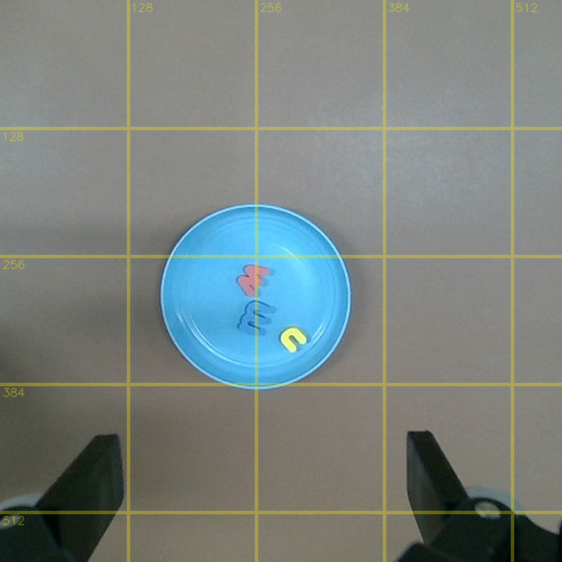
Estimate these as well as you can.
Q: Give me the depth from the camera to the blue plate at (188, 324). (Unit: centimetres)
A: 52.5 cm
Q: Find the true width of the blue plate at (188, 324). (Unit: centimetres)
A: 20.1 cm
